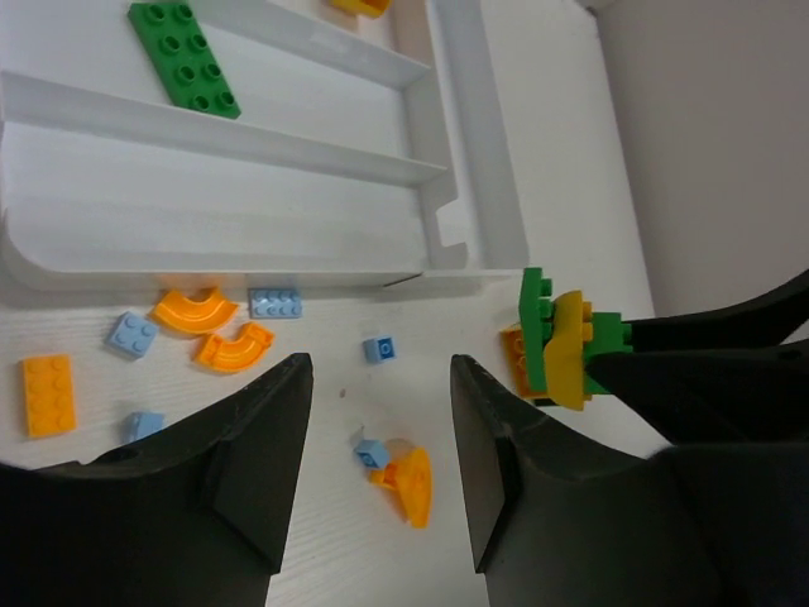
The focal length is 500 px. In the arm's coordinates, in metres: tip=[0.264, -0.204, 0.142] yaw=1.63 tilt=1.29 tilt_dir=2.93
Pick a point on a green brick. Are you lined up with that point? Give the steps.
Green brick: pixel (167, 28)
Going straight down, the gripper lands at: (206, 401)
Gap right in the image ≈ -0.050 m
Gap up in the image ≈ 0.187 m
Image right, in the arm's axes = (cos(yaw), sin(yaw)) = (cos(1.63), sin(1.63)) = (-0.059, 0.998)
Image up, in the arm's axes = (-sin(yaw), cos(yaw)) = (-0.998, -0.059)
Move = gap right * image right + gap up * image up = -0.050 * (-0.059, 0.998) + 0.187 * (-0.998, -0.059) = (-0.184, -0.061) m
Goal = tip + move = (0.264, -0.204) + (-0.184, -0.061) = (0.080, -0.265) m
Distance to move = sqrt((-0.184)^2 + (-0.061)^2) = 0.194 m
Lined up (within 0.02 m)? 0.194 >= 0.02, so no
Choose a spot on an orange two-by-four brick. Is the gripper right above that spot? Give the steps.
Orange two-by-four brick: pixel (46, 373)
Going straight down, the gripper lands at: (206, 401)
Gap right in the image ≈ -0.070 m
Gap up in the image ≈ 0.006 m
Image right, in the arm's axes = (cos(yaw), sin(yaw)) = (cos(1.63), sin(1.63)) = (-0.059, 0.998)
Image up, in the arm's axes = (-sin(yaw), cos(yaw)) = (-0.998, -0.059)
Move = gap right * image right + gap up * image up = -0.070 * (-0.059, 0.998) + 0.006 * (-0.998, -0.059) = (-0.002, -0.070) m
Goal = tip + move = (0.264, -0.204) + (-0.002, -0.070) = (0.262, -0.274) m
Distance to move = sqrt((-0.002)^2 + (-0.070)^2) = 0.070 m
Lined up (within 0.02 m)? 0.070 >= 0.02, so no
